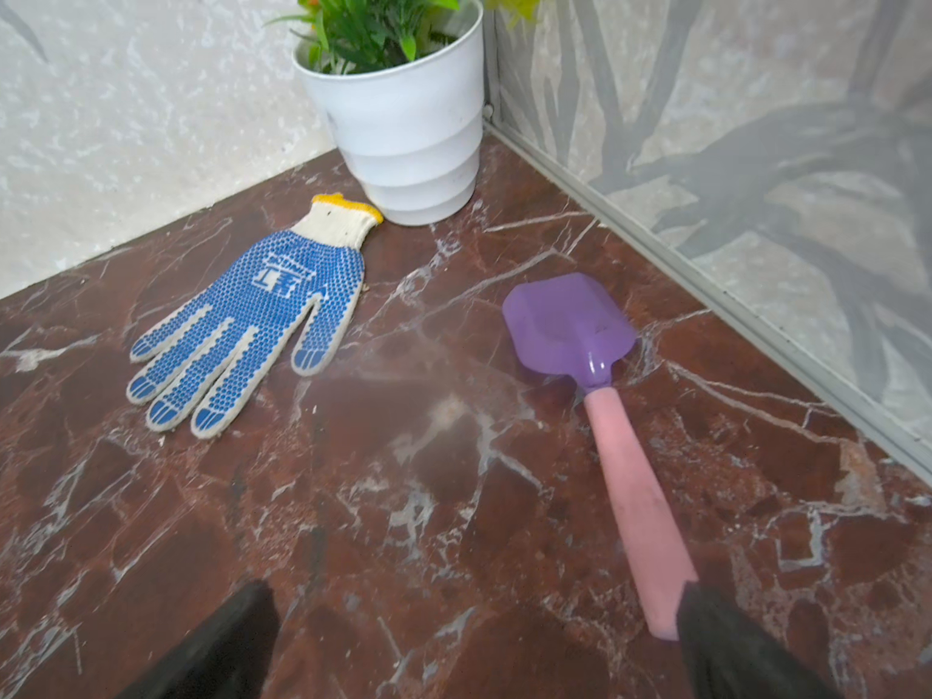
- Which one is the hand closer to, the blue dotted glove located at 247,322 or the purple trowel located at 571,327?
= purple trowel
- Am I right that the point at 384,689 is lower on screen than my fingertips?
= yes
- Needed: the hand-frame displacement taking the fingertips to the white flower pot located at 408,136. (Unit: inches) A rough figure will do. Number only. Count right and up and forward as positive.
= [-2, +4, +10]
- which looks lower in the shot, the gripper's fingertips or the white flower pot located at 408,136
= the gripper's fingertips
